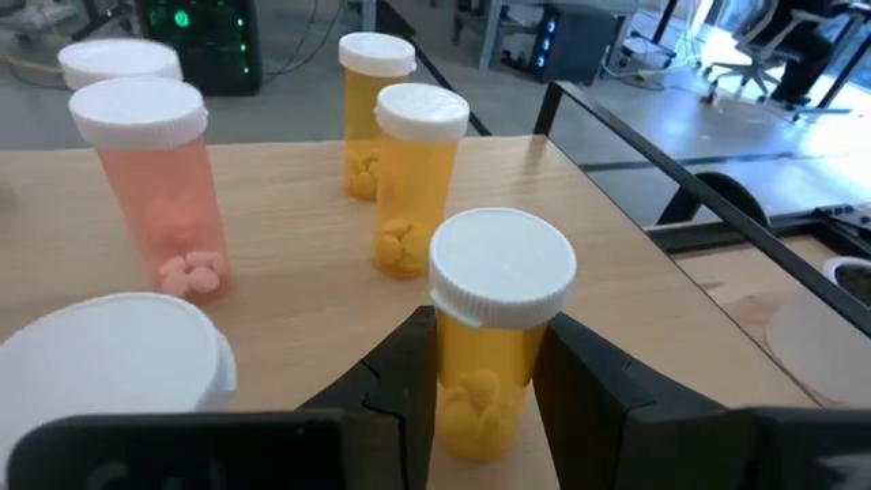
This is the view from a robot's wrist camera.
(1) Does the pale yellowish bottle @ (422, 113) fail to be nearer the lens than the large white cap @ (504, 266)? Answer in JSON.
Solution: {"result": "yes"}
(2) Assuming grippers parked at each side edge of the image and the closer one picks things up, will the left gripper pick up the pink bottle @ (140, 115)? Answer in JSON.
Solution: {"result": "yes"}
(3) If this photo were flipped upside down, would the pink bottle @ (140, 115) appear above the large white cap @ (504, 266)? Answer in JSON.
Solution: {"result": "no"}
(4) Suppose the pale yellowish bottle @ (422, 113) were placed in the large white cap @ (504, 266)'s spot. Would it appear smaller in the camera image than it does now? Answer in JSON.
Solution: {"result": "no"}
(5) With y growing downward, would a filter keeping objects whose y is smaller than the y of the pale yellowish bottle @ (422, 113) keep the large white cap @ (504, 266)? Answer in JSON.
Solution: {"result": "no"}
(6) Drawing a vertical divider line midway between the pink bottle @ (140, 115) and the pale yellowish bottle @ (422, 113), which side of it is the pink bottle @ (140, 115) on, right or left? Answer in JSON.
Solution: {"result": "left"}
